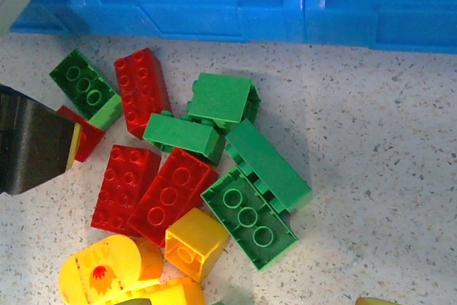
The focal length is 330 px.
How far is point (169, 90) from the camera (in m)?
0.264
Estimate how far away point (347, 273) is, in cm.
20.9
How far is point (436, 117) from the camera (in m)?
0.216
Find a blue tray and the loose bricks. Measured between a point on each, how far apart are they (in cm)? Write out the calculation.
Blue tray: at (230, 17), depth ≈ 21.1 cm
Loose bricks: at (189, 183), depth ≈ 22.1 cm
Gap in the image plane ≈ 11.2 cm
Depth gap = 22.1 - 21.1 = 1.0 cm
Straight-line distance = sqrt(gap in the image plane^2 + depth gap^2) = sqrt(11.2^2 + 1.0^2) = 11.2 cm
